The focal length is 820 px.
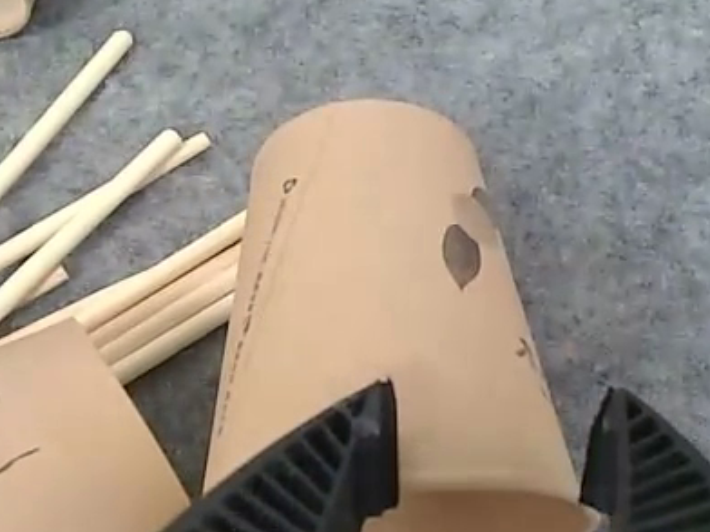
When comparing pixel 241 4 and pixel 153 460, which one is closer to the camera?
pixel 153 460

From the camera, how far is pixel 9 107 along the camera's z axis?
0.236m

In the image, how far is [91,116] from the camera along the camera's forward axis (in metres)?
0.233

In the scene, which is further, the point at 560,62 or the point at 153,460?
the point at 560,62

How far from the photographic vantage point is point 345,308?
0.144 m

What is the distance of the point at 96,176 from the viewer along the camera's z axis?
225mm

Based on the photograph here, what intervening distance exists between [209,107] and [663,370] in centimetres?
13.8

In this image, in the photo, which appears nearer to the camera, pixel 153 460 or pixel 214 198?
pixel 153 460

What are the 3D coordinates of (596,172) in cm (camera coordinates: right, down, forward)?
(6.3, -2.5, 21.2)

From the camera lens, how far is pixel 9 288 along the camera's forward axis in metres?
0.210

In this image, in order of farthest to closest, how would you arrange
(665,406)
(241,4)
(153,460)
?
1. (241,4)
2. (665,406)
3. (153,460)

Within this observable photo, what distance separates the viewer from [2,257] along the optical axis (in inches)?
8.51

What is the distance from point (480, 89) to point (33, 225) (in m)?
0.123

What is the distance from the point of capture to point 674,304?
0.195 metres

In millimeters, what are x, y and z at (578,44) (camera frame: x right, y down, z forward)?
(63, -63, 228)

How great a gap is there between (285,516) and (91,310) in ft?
0.386

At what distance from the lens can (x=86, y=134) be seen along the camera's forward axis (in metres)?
0.231

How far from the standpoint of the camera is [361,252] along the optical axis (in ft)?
0.491

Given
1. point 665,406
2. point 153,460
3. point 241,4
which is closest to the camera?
point 153,460

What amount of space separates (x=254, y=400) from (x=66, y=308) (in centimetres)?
8.5

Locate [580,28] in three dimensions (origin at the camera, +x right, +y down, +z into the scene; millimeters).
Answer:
(64, -68, 230)

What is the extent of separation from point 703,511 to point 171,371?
0.137 meters

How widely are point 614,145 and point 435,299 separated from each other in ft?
0.317
